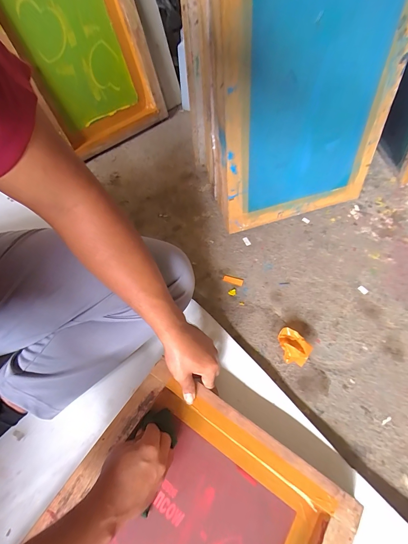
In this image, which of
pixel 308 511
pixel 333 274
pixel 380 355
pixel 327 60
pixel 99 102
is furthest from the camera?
pixel 99 102

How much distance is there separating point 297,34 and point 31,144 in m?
0.444

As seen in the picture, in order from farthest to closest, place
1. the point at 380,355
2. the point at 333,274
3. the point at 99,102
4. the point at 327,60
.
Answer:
the point at 99,102, the point at 333,274, the point at 380,355, the point at 327,60

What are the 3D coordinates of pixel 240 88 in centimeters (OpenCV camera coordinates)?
(6.3, -31.6, 47.3)

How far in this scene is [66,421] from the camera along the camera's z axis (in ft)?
1.599

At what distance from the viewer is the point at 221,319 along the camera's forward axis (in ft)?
1.922

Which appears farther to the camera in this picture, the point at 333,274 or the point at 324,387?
the point at 333,274

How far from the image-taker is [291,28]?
17.17 inches

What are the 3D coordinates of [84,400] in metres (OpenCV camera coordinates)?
(-0.222, 0.239, 0.510)

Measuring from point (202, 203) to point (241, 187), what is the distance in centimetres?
16.0

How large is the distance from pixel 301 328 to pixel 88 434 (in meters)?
0.450

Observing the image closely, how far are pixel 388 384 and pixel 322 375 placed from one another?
122mm

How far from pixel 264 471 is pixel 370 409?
0.226 m

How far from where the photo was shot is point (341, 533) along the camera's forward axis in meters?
0.380

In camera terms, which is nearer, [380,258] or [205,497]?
[205,497]

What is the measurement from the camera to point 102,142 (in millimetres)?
817

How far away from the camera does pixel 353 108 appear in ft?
1.903

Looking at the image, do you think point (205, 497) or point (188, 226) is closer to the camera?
point (205, 497)

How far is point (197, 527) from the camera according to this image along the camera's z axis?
0.412 metres

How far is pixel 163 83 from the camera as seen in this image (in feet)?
2.820

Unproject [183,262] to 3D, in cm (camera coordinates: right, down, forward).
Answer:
(-3.6, -1.7, 49.0)

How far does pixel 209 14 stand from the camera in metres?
0.464

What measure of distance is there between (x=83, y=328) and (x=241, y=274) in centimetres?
35.5
